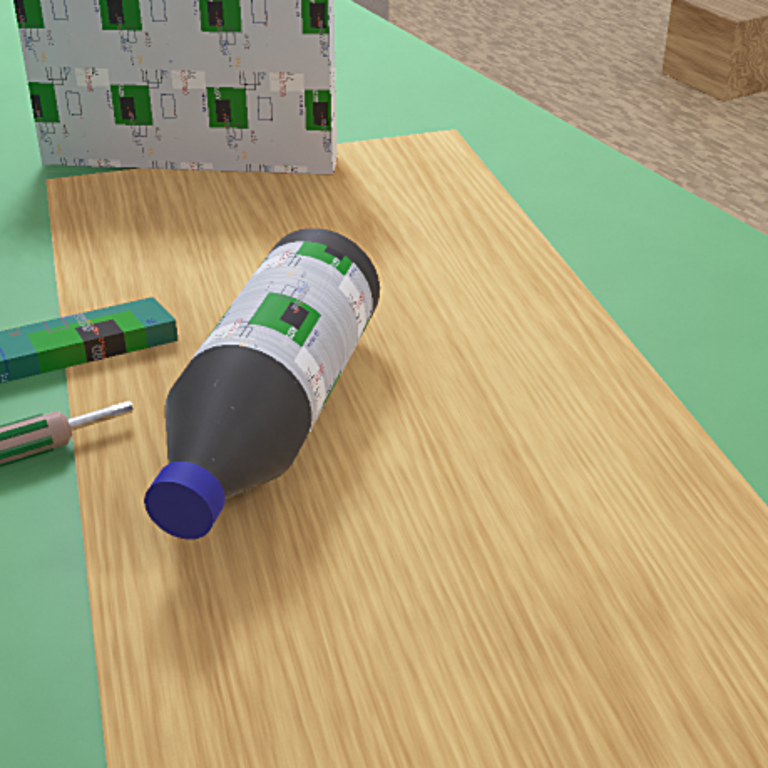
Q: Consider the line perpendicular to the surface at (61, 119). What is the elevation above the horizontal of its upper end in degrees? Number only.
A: 0
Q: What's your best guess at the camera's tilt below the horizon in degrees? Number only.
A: 35
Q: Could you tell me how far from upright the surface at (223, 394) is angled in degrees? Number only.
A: 63
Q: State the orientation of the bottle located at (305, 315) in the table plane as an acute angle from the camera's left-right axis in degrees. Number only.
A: 74
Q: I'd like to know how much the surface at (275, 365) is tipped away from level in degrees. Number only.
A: 33
